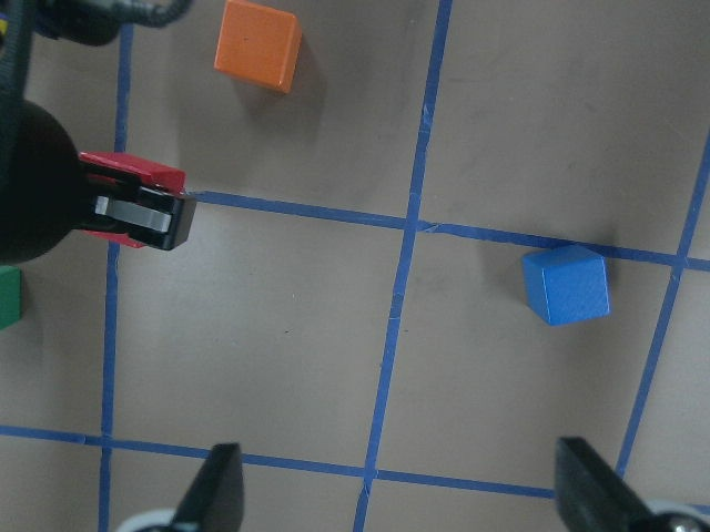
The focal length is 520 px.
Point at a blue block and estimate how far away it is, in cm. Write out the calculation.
Position in the image: (566, 277)
Edges: (527, 291), (606, 278)
Apparent span = sqrt((606 - 527)^2 + (291 - 278)^2) = 80 px
Real span: about 6.2 cm
Distance = focal length * real span / apparent span = 520 * 6.2 / 80 = 40.3 cm
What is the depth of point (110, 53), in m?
0.405
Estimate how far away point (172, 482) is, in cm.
48.7
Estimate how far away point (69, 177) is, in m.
0.219
